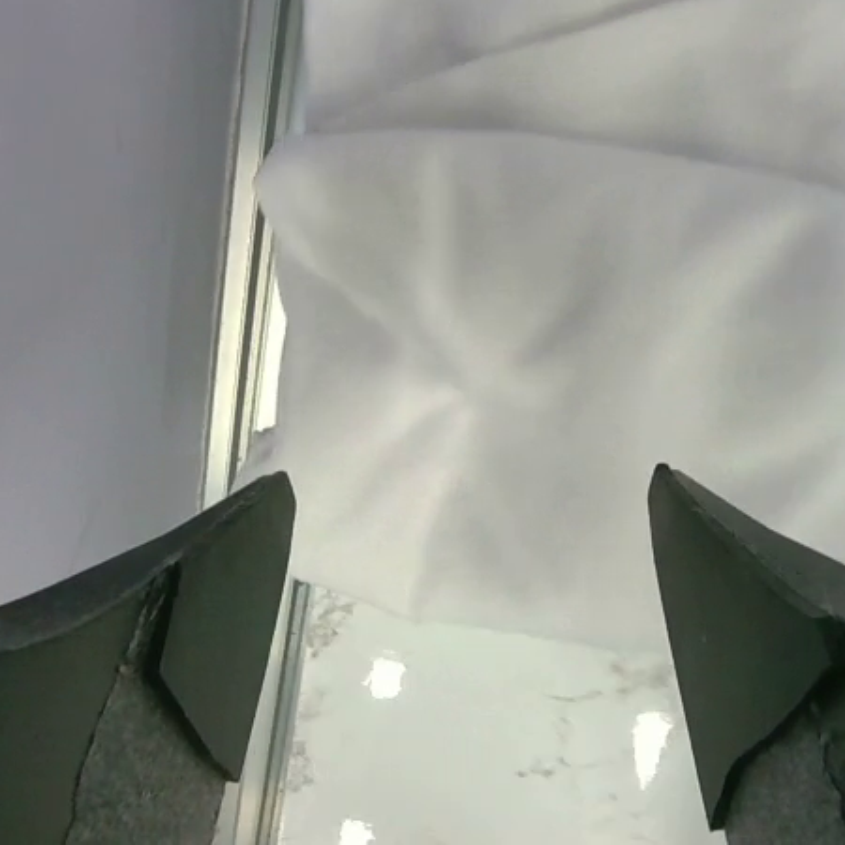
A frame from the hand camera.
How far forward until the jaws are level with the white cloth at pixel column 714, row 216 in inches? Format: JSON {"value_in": 4}
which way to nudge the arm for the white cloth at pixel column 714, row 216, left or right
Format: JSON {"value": "right"}
